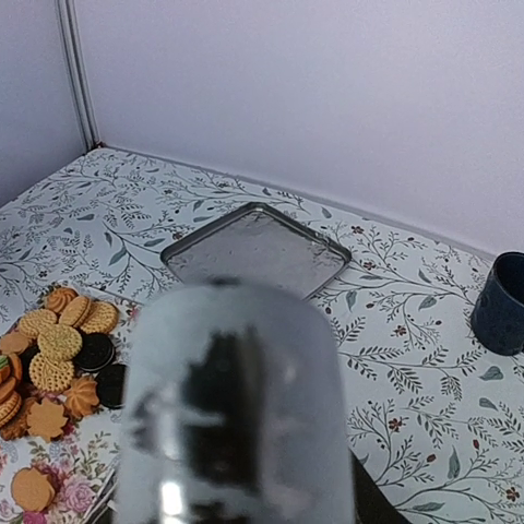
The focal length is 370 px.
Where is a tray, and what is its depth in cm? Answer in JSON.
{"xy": [255, 245], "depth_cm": 49.5}
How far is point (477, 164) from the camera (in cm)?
43.1
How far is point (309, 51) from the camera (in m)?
0.464
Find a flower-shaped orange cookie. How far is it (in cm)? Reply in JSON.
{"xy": [81, 403], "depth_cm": 30.2}
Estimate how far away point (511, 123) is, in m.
0.374
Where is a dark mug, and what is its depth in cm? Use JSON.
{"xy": [510, 332], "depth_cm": 31.9}
